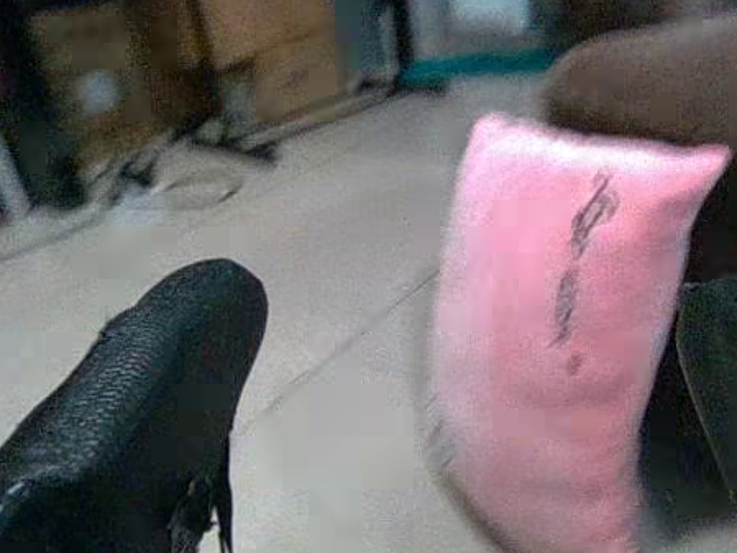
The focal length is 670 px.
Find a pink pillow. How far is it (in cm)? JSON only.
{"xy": [565, 260], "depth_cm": 49.4}
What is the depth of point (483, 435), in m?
0.562
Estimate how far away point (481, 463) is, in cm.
57.3
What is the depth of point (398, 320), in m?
0.960
